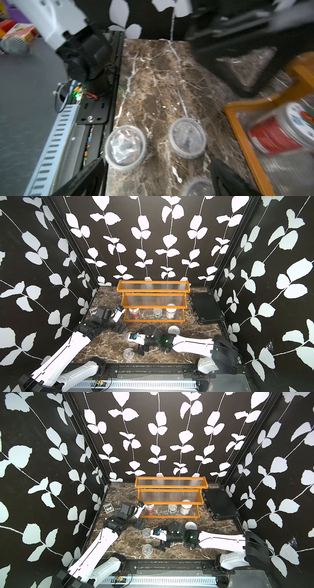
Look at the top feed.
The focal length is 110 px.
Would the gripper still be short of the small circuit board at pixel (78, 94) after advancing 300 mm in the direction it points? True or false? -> false
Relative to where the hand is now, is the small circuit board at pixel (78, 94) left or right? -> left
